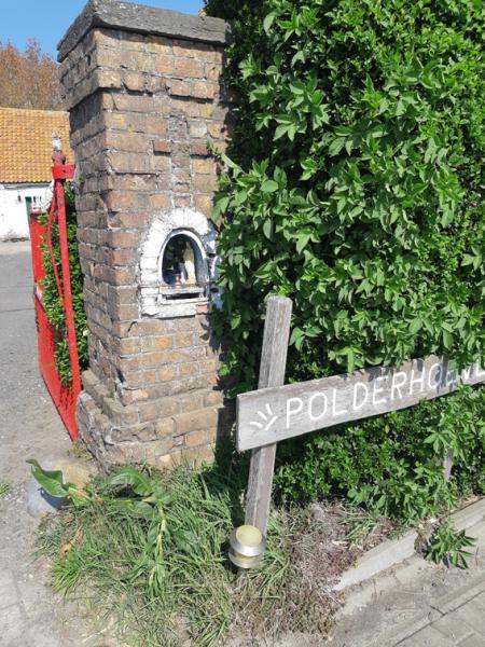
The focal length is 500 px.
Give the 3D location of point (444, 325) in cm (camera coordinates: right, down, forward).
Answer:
(100, 1, 248)

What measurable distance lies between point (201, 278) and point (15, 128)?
22691 mm

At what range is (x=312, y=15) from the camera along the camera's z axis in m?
2.15

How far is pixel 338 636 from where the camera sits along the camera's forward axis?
7.80 feet

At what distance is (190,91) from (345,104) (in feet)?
3.22

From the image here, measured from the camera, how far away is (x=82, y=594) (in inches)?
98.4

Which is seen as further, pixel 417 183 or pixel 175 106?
pixel 175 106

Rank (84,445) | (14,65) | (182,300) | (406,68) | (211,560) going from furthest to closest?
1. (14,65)
2. (84,445)
3. (182,300)
4. (211,560)
5. (406,68)

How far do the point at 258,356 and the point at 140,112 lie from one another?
1538mm

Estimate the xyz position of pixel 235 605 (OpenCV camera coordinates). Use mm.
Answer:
(-33, 1335, 2375)

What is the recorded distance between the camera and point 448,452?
9.38ft

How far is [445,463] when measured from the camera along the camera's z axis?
2898mm

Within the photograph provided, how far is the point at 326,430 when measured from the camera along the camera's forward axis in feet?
8.83

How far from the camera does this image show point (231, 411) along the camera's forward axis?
3342 millimetres

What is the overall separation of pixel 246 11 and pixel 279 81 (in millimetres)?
579

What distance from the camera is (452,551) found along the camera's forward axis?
112 inches

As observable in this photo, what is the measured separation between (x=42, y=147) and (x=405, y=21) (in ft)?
76.4

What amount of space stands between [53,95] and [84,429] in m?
44.5

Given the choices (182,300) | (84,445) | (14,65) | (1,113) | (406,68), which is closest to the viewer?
(406,68)

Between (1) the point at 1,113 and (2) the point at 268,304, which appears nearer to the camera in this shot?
(2) the point at 268,304

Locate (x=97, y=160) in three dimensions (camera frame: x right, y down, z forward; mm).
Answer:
(-809, -911, 2799)

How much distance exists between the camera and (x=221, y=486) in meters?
2.97
